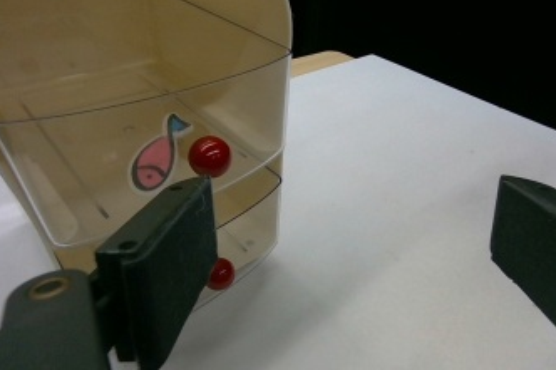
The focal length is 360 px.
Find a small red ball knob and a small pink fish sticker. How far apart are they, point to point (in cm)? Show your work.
Small red ball knob: at (210, 151), depth: about 14.5 cm
Small pink fish sticker: at (156, 158), depth: about 14.6 cm
Difference across the image: about 2.2 cm
Depth difference = 14.6 - 14.5 = 0.1 cm
Total distance = sqrt(difference across the image^2 + depth difference^2) = sqrt(2.2^2 + 0.1^2) = 2.2 cm
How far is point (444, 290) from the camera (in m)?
0.273
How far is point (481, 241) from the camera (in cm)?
31.8
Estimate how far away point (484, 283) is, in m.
0.282
